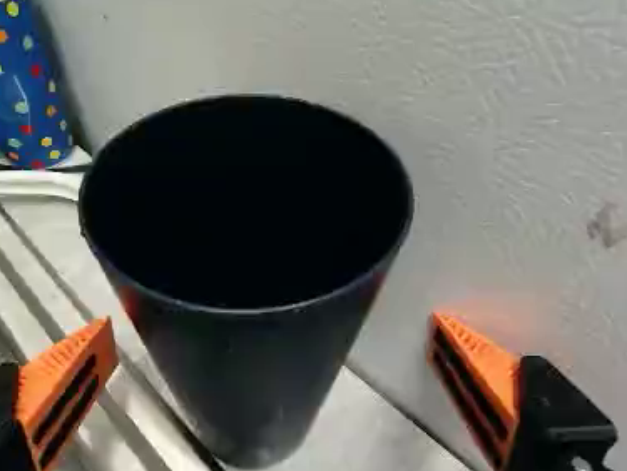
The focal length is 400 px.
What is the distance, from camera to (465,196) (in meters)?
0.14

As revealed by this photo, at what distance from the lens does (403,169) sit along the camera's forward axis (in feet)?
0.38

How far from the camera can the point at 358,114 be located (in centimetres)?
15.3

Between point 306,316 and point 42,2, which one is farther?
point 42,2

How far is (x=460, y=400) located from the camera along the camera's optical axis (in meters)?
0.16

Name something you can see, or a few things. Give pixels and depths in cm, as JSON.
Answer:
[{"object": "cup", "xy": [280, 369], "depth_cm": 10.4}]

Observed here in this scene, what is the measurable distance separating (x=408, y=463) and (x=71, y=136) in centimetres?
38.2

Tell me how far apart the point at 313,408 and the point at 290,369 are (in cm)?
5.8

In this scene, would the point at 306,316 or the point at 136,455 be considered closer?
the point at 306,316

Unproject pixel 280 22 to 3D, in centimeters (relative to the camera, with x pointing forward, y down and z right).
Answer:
(15.5, -8.3, -1.3)

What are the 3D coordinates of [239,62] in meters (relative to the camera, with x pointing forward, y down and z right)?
(0.181, -0.080, -0.034)

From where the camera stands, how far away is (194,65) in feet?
0.67

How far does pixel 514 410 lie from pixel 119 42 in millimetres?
279

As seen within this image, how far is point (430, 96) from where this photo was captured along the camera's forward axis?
13.2 centimetres

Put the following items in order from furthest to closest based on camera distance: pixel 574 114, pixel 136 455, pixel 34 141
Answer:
pixel 34 141 > pixel 136 455 > pixel 574 114

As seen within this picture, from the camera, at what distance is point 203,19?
0.18 metres

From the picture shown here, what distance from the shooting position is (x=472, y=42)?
0.381 feet

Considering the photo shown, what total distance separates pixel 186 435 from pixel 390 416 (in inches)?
4.51
